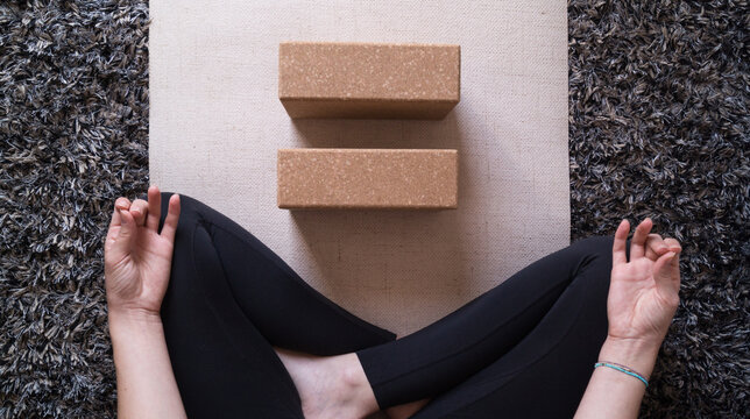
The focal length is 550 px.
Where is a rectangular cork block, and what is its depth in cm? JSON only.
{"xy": [367, 79], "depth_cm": 67.8}
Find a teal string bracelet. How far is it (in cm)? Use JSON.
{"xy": [622, 370], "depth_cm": 64.3}
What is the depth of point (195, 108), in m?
0.789
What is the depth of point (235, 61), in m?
0.791
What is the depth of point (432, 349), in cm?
70.3
